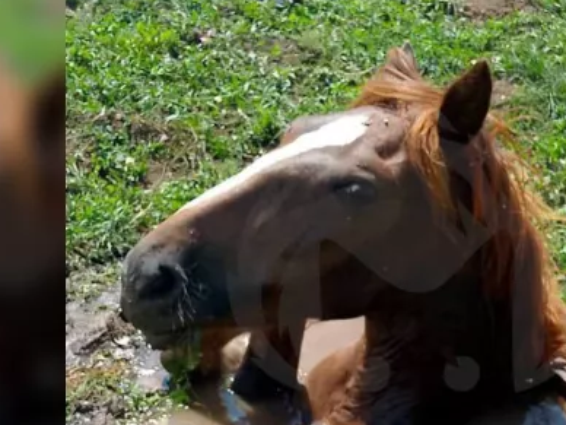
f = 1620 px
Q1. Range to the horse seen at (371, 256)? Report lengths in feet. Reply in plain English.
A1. The camera is separated from the horse seen at (371, 256) by 8.7 feet.

